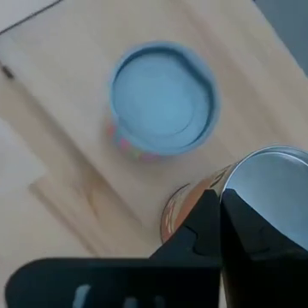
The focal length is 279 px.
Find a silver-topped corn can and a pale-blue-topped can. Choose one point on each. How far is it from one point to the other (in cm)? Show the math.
Silver-topped corn can: pixel (291, 197), depth ≈ 12.4 cm
Pale-blue-topped can: pixel (162, 98), depth ≈ 15.4 cm
Difference across the image ≈ 7.8 cm
Depth difference = 15.4 - 12.4 = 3.0 cm
Distance = √(difference across the image² + depth difference²) = √(7.8² + 3.0²) = 8.4 cm
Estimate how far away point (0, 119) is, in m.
0.219
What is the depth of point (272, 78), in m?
0.243
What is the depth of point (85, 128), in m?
0.193
